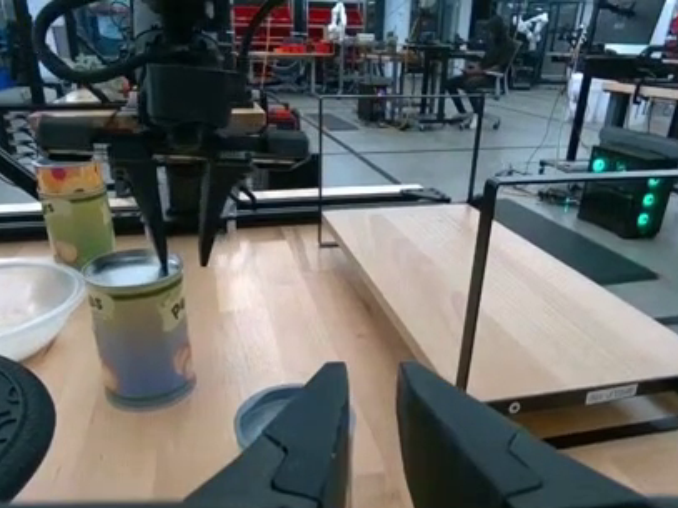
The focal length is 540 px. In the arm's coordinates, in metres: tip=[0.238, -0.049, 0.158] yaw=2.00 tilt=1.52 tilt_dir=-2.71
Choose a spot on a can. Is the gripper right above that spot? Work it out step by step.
Can: pixel (135, 297)
Spot straight below the gripper: below the image
Gap right in the image ≈ -0.134 m
Gap up in the image ≈ 0.234 m
Image right, in the arm's axes = (cos(yaw), sin(yaw)) = (cos(2.00), sin(2.00)) = (-0.416, 0.909)
Image up, in the arm's axes = (-sin(yaw), cos(yaw)) = (-0.909, -0.416)
Move = gap right · image right + gap up · image up = -0.134 · (-0.416, 0.909) + 0.234 · (-0.909, -0.416) = (-0.157, -0.219) m
New position = tip + move = (0.238, -0.049) + (-0.157, -0.219) = (0.081, -0.268) m
Distance to move = √((-0.157)² + (-0.219)²) = 0.269 m
Lined up (within 0.02 m)? 0.269 ≥ 0.02, so no
